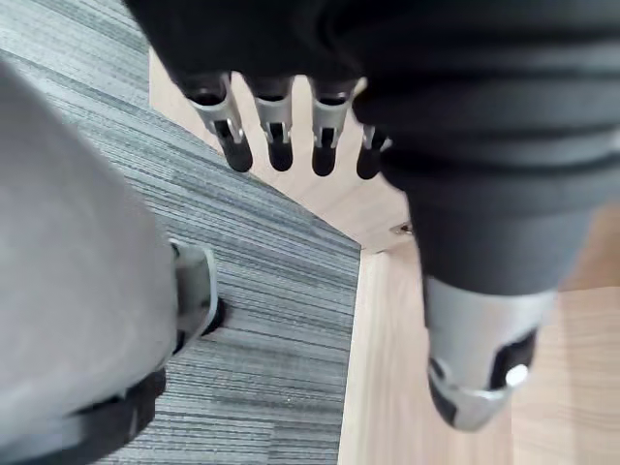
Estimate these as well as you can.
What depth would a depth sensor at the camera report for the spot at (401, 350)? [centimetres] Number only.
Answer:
47.6
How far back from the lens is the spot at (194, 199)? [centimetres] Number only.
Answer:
44.8
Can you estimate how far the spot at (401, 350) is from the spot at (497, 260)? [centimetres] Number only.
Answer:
47.8
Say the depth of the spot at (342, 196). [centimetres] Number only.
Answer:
41.2
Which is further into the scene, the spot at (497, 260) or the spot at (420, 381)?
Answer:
spot at (420, 381)
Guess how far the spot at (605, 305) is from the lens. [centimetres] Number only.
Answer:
47.3
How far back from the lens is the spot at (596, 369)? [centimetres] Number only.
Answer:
46.4
